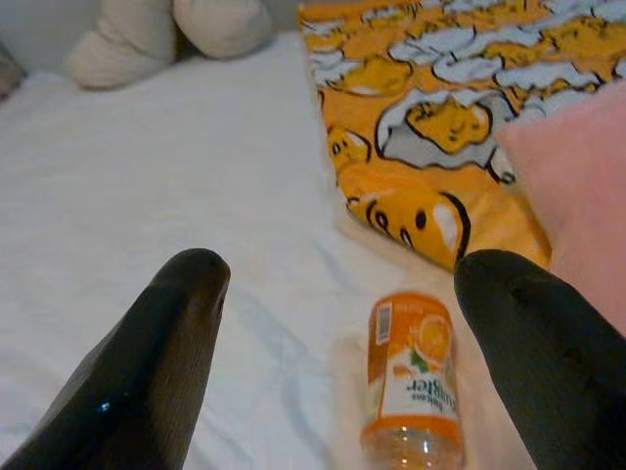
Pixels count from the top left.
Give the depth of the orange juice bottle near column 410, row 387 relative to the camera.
Around 21.7 cm
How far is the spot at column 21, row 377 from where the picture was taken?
Around 31.8 cm
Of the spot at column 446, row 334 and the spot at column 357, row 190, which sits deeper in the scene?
The spot at column 357, row 190
